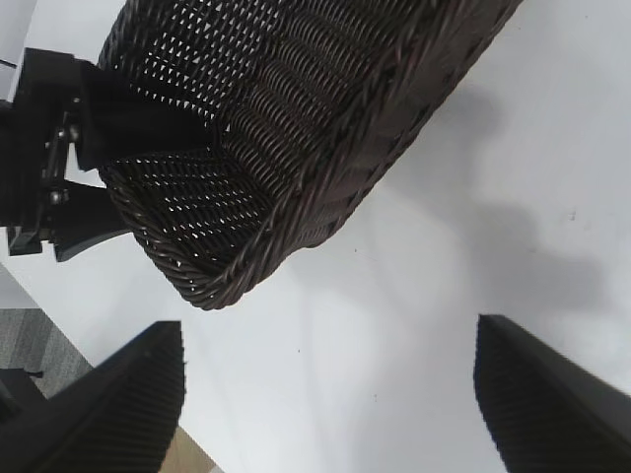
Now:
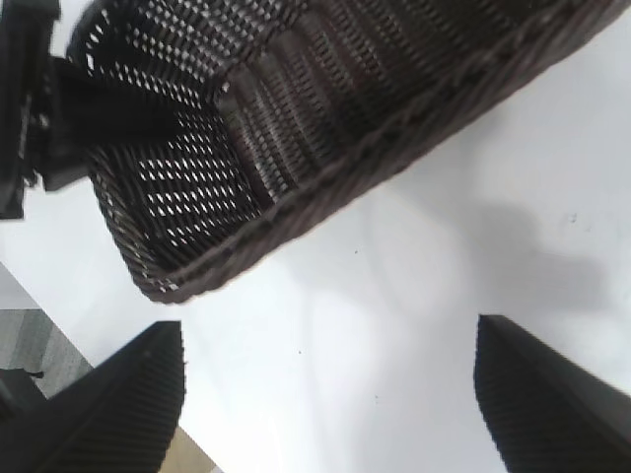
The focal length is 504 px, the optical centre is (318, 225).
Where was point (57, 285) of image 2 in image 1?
[58, 286]
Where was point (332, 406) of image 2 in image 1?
[332, 406]
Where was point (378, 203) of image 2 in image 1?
[377, 203]
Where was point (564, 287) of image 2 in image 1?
[563, 286]
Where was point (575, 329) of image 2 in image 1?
[574, 328]
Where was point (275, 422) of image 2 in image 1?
[275, 422]
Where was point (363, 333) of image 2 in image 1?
[362, 333]
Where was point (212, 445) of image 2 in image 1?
[212, 446]
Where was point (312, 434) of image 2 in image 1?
[311, 434]
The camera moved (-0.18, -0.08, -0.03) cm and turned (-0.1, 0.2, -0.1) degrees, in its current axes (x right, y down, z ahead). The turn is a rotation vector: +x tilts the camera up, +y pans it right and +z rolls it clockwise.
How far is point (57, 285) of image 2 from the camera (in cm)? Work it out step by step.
In image 1: (58, 286)
Lens distortion: small
Corrected for the turn = (58, 286) rotated by (0.1, -0.2, 0.1) degrees = (56, 285)
Disparity in x = 56 - 57 = -1 px, too small to triangulate
Depth by eye ≈ 45.6 cm
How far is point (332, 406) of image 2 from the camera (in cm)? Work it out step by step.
In image 1: (332, 406)
Lens distortion: small
Corrected for the turn = (332, 406) rotated by (0.1, -0.2, 0.1) degrees = (330, 405)
Disparity in x = 330 - 332 = -2 px, too small to triangulate
Depth by eye ≈ 29.7 cm
